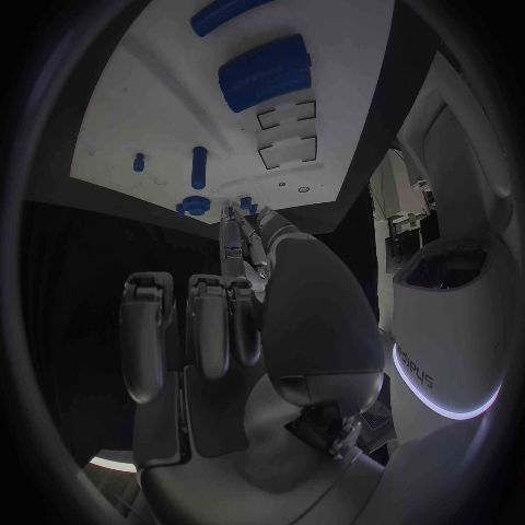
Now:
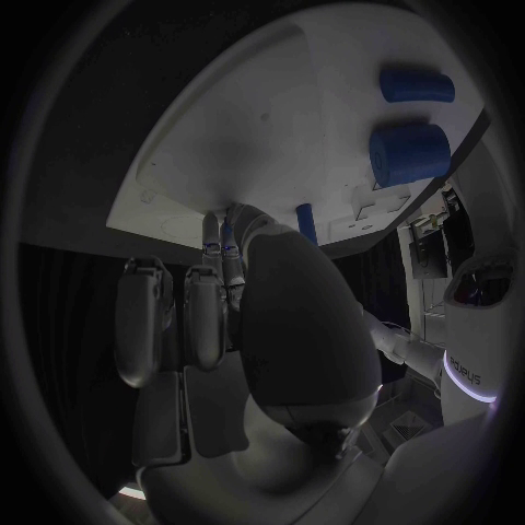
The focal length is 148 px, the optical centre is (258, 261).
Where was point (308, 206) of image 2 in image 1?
[202, 149]
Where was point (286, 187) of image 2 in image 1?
[169, 132]
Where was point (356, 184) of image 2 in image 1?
[252, 127]
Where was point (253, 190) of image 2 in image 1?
[147, 137]
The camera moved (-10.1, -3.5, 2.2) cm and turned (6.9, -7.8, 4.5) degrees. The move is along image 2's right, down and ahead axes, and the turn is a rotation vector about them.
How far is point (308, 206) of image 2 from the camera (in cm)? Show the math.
In image 1: (202, 149)
Lens distortion: too large to triangulate
Estimated depth ≈ 13.7 cm
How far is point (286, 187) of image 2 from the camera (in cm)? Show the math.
In image 1: (169, 132)
Lens distortion: too large to triangulate
Estimated depth ≈ 10.9 cm
